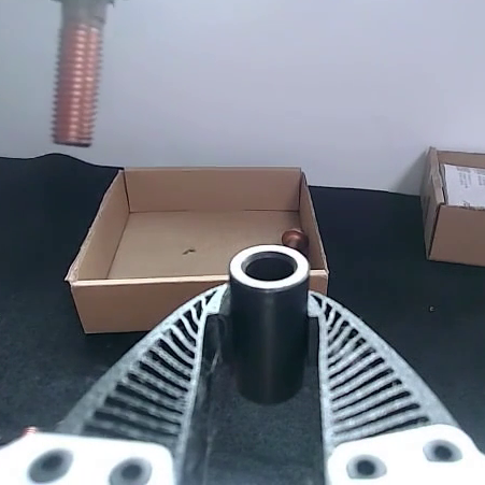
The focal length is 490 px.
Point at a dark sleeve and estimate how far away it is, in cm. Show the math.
Location: (268, 318)
Edges: (261, 403), (265, 245)
Size in the image = √((265 − 261)² + (403 − 245)²) = 158 px
Real size ≈ 4.2 cm
Distance = focal length × real size ÷ size in the image = 490 × 4.2 ÷ 158 = 13.0 cm
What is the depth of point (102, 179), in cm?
50.0
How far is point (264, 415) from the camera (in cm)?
26.3
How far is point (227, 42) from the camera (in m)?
0.443
